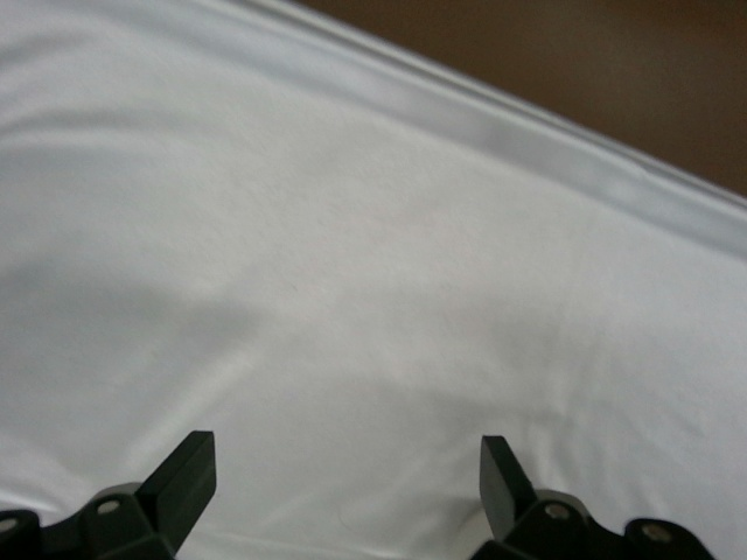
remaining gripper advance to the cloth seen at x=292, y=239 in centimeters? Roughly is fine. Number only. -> 15
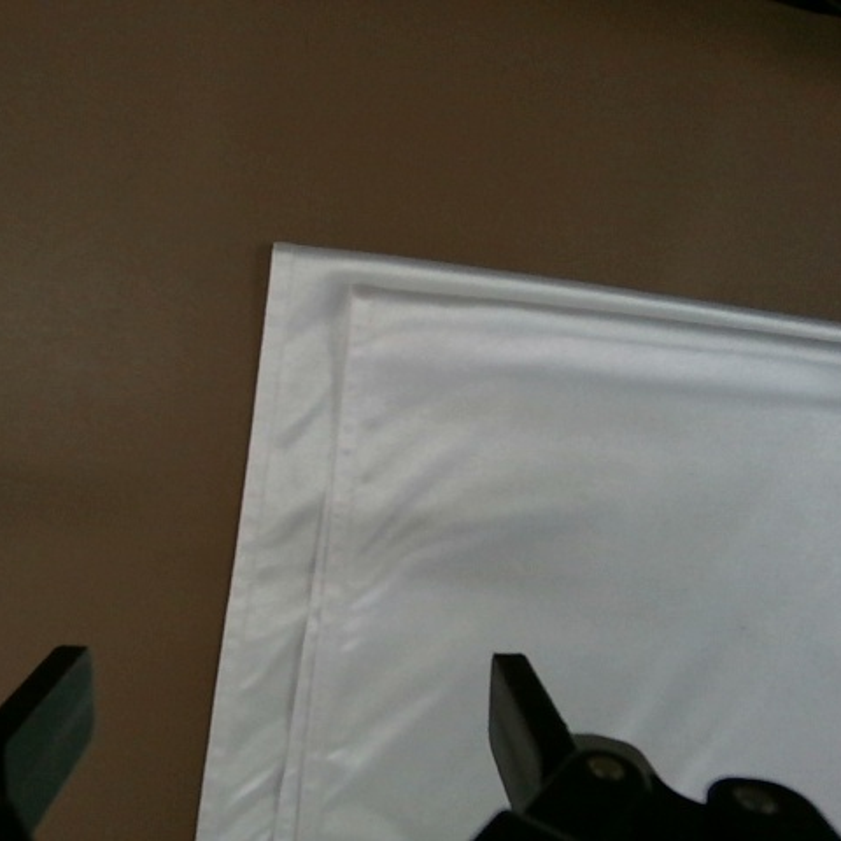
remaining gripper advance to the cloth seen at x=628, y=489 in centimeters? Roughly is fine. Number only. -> 20
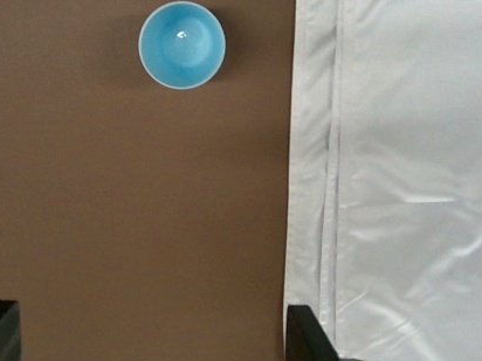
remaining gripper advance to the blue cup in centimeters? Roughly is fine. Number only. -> 32
